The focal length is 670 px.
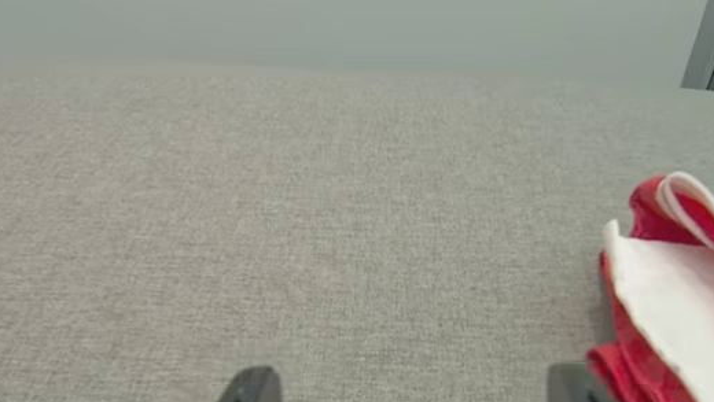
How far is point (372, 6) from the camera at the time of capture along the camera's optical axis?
66.4 centimetres

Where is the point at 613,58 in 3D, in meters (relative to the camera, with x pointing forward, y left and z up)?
(0.671, -0.251, 0.140)

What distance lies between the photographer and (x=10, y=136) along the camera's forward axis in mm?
313

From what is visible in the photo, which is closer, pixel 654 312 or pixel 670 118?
pixel 654 312

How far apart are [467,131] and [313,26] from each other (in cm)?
39.3

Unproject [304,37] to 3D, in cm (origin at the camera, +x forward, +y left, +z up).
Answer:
(68.5, 4.7, 15.1)

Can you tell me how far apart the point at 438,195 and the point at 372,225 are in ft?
0.108

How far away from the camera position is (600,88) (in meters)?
0.383

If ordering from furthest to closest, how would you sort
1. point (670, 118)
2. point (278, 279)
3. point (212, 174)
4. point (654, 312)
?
point (670, 118), point (212, 174), point (278, 279), point (654, 312)

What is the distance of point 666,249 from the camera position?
184mm

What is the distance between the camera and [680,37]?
2.155ft

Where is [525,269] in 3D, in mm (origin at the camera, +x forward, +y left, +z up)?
(219, -56, -22)

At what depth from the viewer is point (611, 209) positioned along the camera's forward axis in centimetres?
25.2

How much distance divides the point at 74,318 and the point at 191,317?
0.034 metres

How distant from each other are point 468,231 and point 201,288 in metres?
0.093

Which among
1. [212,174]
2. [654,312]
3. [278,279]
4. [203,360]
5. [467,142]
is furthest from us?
[467,142]

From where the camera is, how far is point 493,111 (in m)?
0.344

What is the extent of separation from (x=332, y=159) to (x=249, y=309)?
0.100m

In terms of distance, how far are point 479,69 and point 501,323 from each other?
518 millimetres

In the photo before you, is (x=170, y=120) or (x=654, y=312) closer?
(x=654, y=312)

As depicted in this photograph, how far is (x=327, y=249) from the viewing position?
0.232m

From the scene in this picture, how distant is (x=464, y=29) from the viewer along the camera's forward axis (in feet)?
2.192

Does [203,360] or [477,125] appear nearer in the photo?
[203,360]
